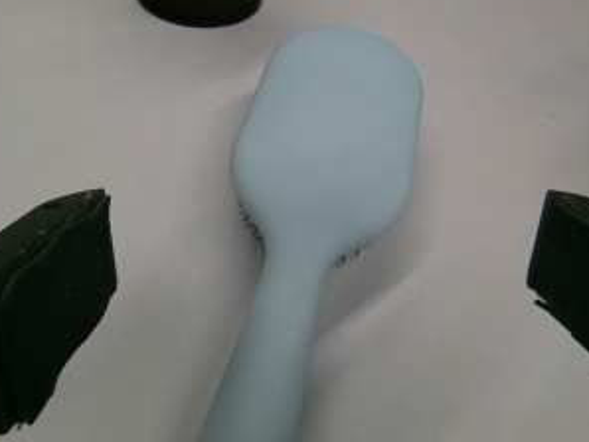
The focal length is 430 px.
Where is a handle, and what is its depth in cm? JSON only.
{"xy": [257, 401], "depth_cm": 11.7}
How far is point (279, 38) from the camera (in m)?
0.269
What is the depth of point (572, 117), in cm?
26.6
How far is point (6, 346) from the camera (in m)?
0.060
